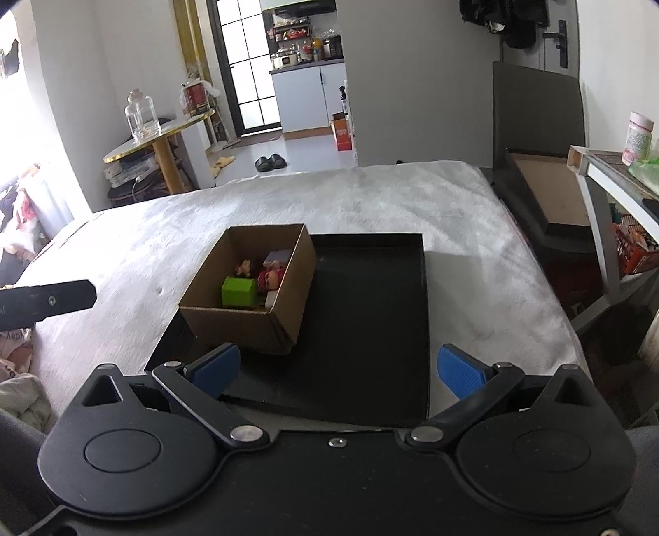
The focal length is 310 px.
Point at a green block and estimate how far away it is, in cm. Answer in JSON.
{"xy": [239, 291], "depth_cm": 47.4}
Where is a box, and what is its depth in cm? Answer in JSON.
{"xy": [271, 332], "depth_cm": 38.4}
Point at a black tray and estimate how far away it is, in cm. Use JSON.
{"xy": [358, 361], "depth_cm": 40.6}
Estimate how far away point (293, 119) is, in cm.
284.5
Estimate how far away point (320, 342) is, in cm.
44.0
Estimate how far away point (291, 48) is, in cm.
248.3
